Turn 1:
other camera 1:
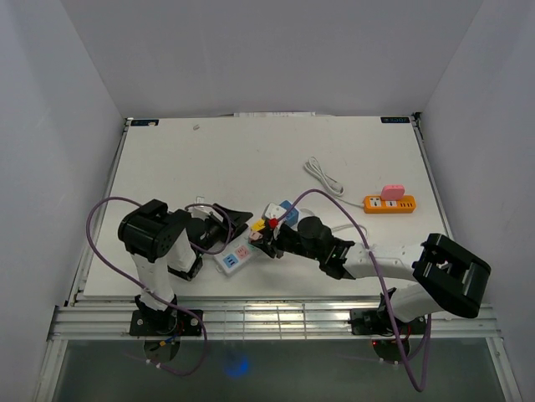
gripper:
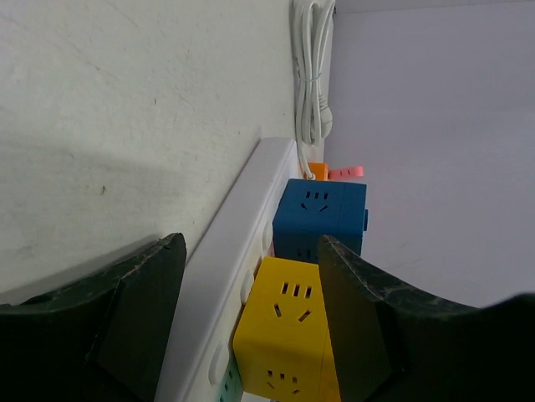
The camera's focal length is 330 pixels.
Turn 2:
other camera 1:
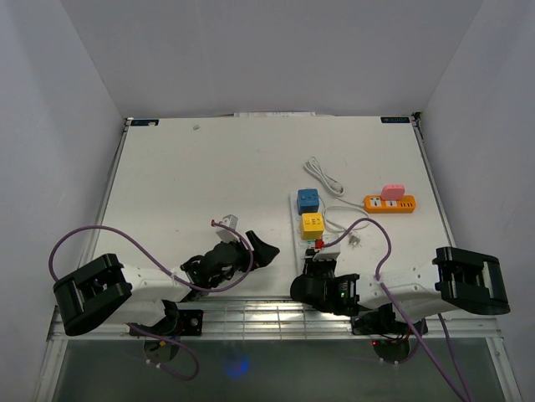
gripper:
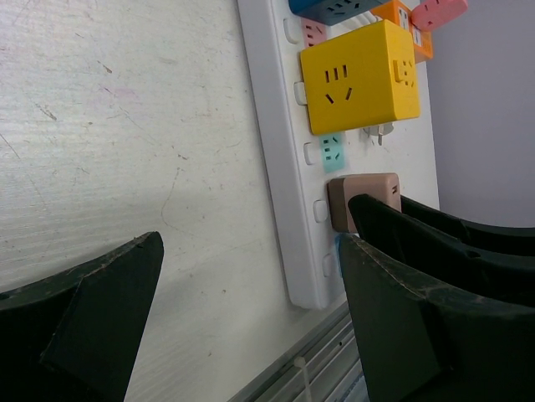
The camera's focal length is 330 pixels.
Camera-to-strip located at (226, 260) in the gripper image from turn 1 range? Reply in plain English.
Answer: Around 0.171 metres.
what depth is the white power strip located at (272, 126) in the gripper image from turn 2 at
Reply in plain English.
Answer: About 0.229 metres.
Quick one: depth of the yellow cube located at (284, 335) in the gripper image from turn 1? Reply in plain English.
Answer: 0.163 metres, roughly.
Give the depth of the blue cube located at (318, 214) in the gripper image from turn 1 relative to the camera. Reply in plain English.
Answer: Depth: 0.239 metres.
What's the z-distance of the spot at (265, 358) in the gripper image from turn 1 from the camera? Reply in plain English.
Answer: Estimated at 0.166 metres.
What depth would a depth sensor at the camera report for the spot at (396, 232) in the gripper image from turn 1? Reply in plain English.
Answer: Depth: 0.743 metres.
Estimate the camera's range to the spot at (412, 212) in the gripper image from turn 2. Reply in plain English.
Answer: I'd say 0.237 metres.
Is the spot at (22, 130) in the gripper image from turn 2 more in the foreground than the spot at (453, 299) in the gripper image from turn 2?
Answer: nope
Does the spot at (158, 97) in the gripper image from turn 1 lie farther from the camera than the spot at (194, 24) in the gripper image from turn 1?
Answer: nope
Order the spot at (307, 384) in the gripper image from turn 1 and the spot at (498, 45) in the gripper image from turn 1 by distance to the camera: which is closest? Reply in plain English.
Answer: The spot at (307, 384) in the gripper image from turn 1 is closer.
